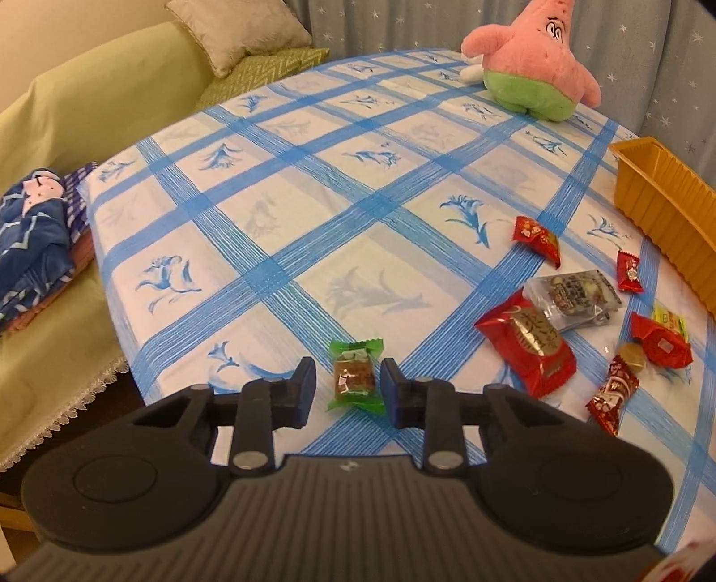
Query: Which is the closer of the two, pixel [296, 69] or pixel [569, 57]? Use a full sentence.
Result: Of pixel [569, 57] and pixel [296, 69], the one nearer the lens is pixel [569, 57].
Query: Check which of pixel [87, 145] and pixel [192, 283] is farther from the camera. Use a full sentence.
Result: As for pixel [87, 145] and pixel [192, 283], the farther away is pixel [87, 145].
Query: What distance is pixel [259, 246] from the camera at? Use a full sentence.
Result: The depth of pixel [259, 246] is 0.248 m.
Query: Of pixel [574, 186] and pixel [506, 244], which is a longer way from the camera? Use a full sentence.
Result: From the camera's viewpoint, the farther of pixel [574, 186] and pixel [506, 244] is pixel [574, 186].
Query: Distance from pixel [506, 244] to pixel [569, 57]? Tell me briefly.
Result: Straight-line distance, pixel [569, 57] to pixel [506, 244]: 0.367 m.
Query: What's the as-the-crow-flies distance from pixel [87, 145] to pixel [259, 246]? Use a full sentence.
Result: The distance from pixel [87, 145] to pixel [259, 246] is 1.070 m.
